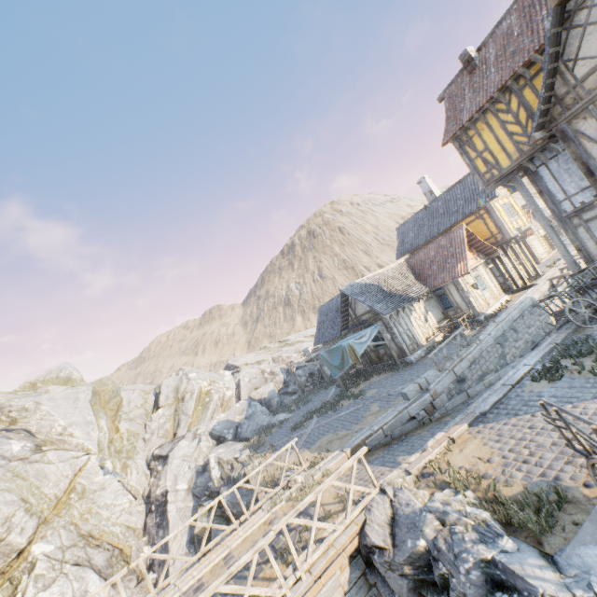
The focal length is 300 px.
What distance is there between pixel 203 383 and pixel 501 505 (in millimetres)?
25559

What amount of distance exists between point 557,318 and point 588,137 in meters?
6.85

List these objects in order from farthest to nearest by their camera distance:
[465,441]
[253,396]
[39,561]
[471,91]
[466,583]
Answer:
[253,396]
[39,561]
[471,91]
[465,441]
[466,583]

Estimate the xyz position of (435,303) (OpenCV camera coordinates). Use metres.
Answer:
(10.06, 0.38, 21.97)

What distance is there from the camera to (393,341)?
19.6 m

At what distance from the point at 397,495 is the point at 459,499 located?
1614 mm

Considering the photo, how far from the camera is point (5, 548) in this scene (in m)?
15.2

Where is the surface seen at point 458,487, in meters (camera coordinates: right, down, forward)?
(3.65, 4.31, 6.81)

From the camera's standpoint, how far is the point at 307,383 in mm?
27875

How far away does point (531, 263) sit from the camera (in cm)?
2400

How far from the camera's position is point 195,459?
69.6ft

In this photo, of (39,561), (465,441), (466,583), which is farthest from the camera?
(39,561)

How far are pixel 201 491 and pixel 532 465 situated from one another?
19697 mm

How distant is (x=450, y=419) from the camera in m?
11.9

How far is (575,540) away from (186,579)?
9.40 m

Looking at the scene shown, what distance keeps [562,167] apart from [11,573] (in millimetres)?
31986

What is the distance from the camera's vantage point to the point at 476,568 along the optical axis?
16.0 ft

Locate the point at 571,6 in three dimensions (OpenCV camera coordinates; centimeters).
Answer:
(816, -875, 893)

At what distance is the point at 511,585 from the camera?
14.6 feet

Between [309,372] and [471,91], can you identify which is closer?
[471,91]

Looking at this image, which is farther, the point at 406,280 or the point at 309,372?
the point at 309,372

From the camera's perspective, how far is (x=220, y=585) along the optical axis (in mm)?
5637

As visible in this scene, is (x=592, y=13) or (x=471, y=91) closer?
(x=592, y=13)
